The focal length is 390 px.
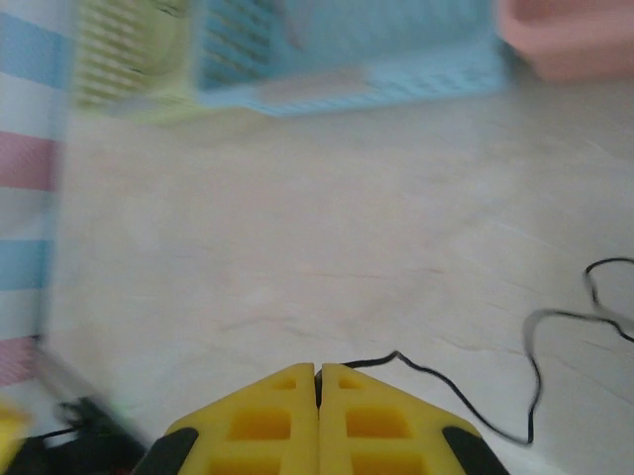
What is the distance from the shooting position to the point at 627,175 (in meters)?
0.20

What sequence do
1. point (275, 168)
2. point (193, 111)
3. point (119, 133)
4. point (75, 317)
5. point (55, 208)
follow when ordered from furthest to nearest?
point (55, 208)
point (75, 317)
point (119, 133)
point (193, 111)
point (275, 168)

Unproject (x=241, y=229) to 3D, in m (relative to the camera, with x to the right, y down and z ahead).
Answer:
(-0.068, -0.010, 0.375)

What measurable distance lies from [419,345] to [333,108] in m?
0.19

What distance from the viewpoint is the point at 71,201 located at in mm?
593

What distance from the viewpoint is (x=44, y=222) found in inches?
26.43

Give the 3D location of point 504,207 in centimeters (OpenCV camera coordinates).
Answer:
(11.9, -2.0, 24.0)

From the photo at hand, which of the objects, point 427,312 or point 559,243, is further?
point 427,312

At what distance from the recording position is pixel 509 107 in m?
0.24

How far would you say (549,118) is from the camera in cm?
22.6

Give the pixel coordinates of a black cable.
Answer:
(398, 356)

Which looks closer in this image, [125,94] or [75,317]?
[125,94]

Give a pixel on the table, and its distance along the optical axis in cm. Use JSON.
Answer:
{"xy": [297, 257], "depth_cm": 33.4}

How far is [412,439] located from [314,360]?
27.1 cm

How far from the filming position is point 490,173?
9.62 inches

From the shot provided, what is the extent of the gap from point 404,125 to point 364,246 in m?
0.09

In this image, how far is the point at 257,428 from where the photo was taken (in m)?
0.07

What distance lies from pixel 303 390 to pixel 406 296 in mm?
211

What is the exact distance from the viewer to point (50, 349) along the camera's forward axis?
2.081 feet
